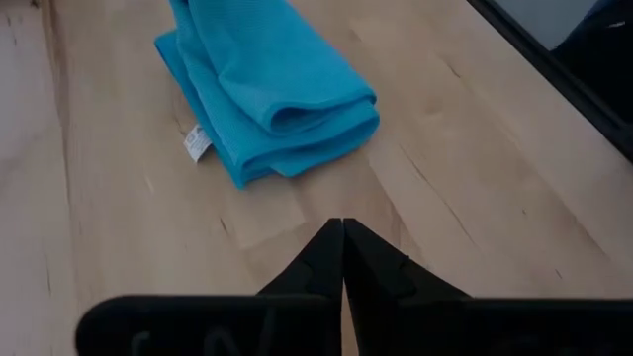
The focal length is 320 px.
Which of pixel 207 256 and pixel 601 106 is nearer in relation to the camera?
pixel 207 256

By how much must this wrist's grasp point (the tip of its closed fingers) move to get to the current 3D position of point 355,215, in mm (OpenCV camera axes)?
(12, 1, 81)

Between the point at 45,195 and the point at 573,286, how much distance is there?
317 mm

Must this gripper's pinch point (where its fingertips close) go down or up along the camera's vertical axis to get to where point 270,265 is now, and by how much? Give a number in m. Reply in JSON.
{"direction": "down", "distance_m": 0.028}

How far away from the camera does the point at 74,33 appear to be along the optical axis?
0.890 feet

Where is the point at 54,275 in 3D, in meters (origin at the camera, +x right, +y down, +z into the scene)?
(-0.150, 0.054, 0.180)

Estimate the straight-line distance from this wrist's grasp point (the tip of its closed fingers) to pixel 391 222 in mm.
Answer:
85

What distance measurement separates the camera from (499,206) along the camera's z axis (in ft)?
0.625

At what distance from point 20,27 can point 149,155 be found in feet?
0.647

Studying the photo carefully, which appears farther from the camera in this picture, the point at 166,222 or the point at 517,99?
the point at 517,99

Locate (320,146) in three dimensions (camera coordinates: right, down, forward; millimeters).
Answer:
(1, -21, 197)

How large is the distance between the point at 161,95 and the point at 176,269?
133 millimetres

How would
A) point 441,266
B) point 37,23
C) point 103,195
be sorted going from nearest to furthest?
point 441,266, point 103,195, point 37,23

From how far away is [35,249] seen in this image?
0.614 feet

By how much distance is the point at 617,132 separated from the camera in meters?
0.209

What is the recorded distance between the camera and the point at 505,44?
0.819 ft

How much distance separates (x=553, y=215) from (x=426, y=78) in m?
0.123

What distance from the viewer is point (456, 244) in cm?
18.1

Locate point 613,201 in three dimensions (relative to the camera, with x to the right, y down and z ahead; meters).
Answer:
(0.176, 0.012, 0.190)

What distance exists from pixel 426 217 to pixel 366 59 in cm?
13.2

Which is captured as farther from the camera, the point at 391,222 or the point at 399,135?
the point at 399,135

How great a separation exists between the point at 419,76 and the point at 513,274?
0.147 meters

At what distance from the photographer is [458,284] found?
0.562ft

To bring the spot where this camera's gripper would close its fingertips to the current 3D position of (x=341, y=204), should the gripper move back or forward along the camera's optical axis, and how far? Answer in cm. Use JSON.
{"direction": "forward", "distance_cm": 8.5}

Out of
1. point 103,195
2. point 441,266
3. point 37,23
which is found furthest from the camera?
point 37,23

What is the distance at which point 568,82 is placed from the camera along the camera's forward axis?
0.230 metres

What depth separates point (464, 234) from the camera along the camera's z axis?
0.183 m
